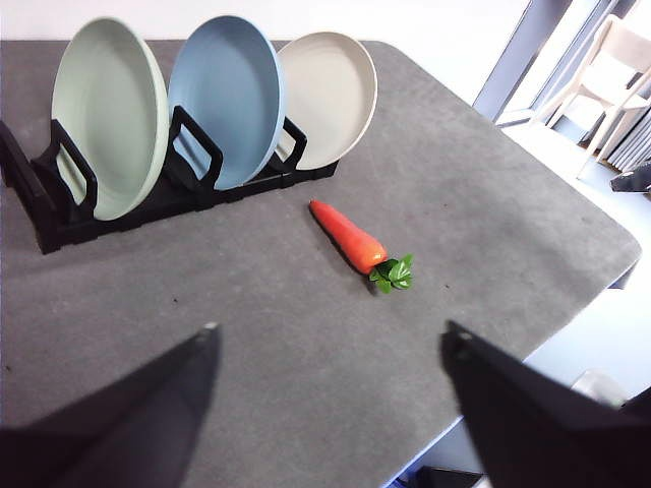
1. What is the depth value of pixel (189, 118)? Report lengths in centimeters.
56.2 centimetres.
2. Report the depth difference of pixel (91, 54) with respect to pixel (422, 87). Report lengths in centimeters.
-58.1 centimetres.
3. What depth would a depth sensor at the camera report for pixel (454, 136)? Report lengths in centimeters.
94.5 centimetres.
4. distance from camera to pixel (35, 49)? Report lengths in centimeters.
69.2 centimetres.
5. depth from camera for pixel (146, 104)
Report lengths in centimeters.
45.8 centimetres.
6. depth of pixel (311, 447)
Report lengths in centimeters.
40.9 centimetres.
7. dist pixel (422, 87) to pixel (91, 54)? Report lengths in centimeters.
75.9 centimetres.
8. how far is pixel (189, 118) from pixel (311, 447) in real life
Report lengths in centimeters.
39.8 centimetres.
